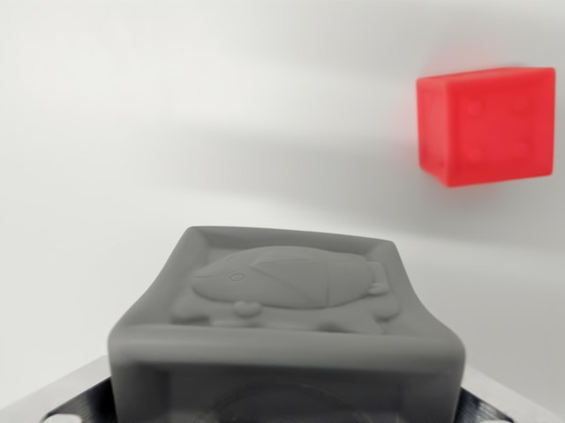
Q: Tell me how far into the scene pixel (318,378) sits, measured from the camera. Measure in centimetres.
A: About 7.2 centimetres.
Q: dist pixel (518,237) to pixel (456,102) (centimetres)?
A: About 12.2 centimetres.
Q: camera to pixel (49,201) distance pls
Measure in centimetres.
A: About 29.0 centimetres.
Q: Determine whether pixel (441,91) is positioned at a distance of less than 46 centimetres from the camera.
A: Yep.
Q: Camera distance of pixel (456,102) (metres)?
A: About 0.220 metres.
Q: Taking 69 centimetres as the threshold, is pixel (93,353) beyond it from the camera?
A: Nope.
